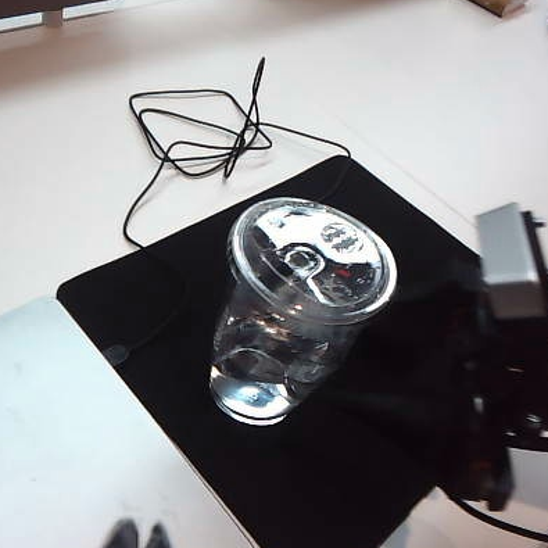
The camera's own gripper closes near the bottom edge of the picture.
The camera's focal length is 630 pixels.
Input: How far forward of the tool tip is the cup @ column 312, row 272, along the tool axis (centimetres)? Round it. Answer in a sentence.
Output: Along the gripper's pointing direction, the cup @ column 312, row 272 lies ahead of the fingertips by 24 centimetres.
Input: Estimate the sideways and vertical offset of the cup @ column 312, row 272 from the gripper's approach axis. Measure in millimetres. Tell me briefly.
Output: Shift 67 millimetres right and 77 millimetres down.
